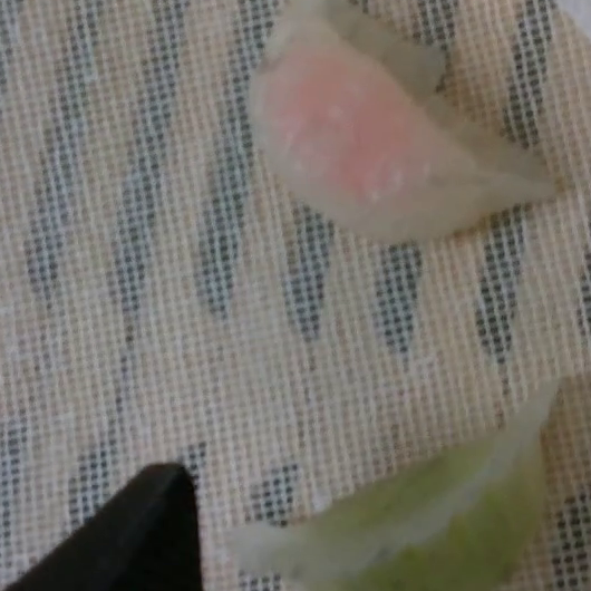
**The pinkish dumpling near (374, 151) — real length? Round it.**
Approximately 4 cm.

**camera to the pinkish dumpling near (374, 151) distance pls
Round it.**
14 cm or so.

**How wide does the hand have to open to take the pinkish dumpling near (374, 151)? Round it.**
Around 3 cm, I'd say.

